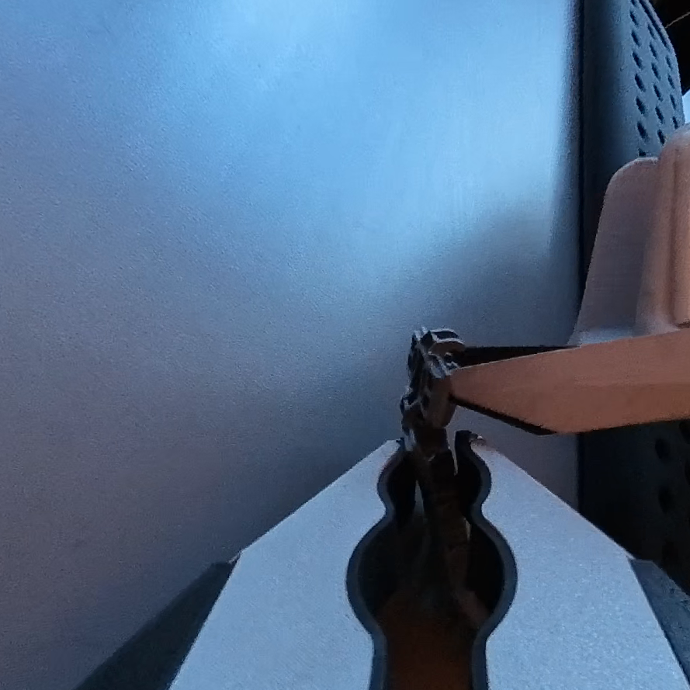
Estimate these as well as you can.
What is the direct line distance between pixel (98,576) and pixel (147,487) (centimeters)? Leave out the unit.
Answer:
2
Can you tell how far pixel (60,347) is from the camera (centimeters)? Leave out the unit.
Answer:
12
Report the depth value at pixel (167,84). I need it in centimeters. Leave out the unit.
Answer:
17
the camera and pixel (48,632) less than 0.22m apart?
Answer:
Yes
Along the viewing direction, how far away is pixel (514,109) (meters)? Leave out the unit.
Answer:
0.30
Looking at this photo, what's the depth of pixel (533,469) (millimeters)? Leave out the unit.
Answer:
201
